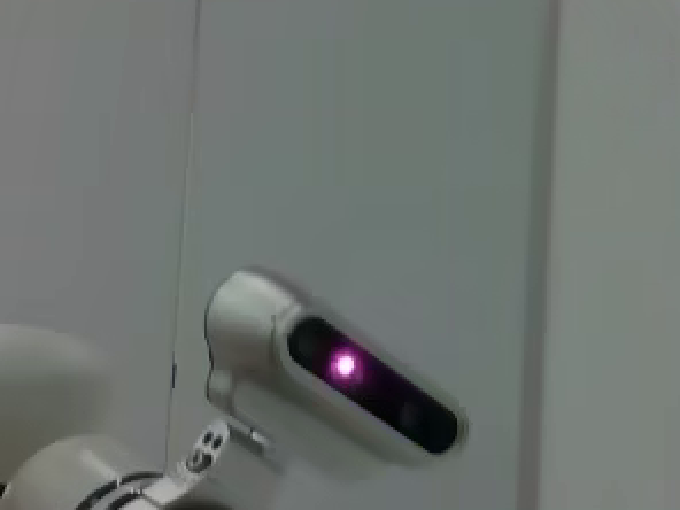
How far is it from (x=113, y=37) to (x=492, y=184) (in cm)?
39.7

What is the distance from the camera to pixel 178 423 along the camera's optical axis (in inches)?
51.80

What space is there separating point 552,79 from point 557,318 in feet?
0.83

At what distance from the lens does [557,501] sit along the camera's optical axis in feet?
4.08

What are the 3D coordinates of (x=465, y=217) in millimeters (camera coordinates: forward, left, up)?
(1369, -124, 38)

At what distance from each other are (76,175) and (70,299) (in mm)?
120

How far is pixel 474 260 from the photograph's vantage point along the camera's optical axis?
4.465 ft

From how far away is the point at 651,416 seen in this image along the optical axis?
1046 millimetres

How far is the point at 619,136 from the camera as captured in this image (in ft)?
3.83

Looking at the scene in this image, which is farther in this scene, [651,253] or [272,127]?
[272,127]

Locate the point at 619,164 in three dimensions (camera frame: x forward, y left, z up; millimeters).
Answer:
(1162, -235, 77)

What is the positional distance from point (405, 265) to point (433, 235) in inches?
1.61

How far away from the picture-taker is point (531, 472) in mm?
1317

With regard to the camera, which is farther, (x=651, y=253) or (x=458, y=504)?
(x=458, y=504)

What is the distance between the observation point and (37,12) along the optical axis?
4.555 feet

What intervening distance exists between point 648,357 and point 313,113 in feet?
1.54

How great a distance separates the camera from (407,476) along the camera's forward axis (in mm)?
1316

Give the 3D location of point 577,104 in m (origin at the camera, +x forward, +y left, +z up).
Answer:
(1.282, -0.220, 0.140)

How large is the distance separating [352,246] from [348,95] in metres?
0.15

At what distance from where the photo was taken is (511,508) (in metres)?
1.31
